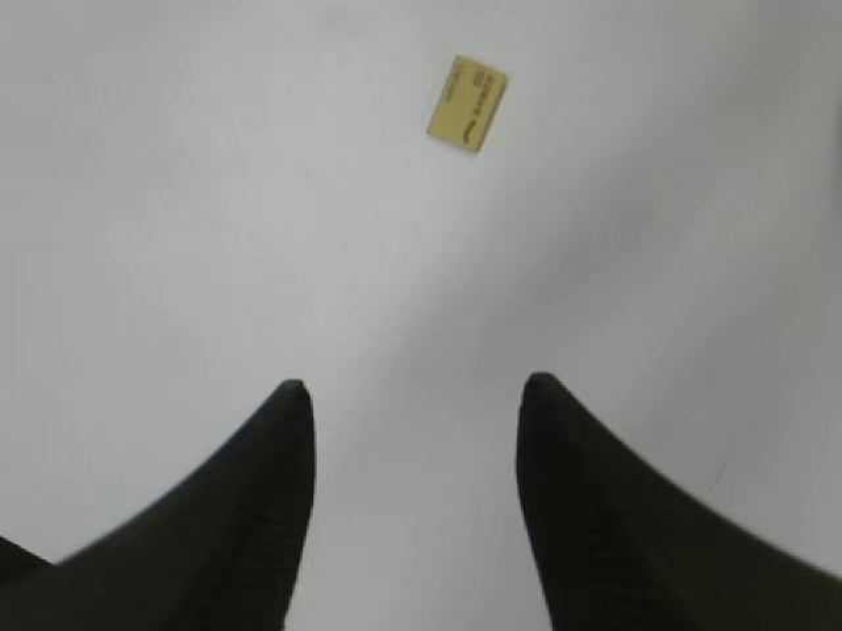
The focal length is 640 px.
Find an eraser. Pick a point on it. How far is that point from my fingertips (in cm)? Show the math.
Where the fingertips would meet: at (417, 426), depth: about 12.1 cm
Eraser: at (469, 101), depth: about 24.6 cm
Forward = object depth - fingertip depth = 24.6 - 12.1 = 12.5 cm
Right of the fingertips: about 1.8 cm
Down from the fingertips: about -9.8 cm
Straight-line distance = sqrt(forward^2 + right^2 + down^2) = sqrt(12.5^2 + 1.8^2 + (-9.8)^2) = 16.0 cm
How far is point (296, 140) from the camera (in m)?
0.26
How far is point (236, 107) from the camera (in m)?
0.26
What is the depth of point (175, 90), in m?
0.26
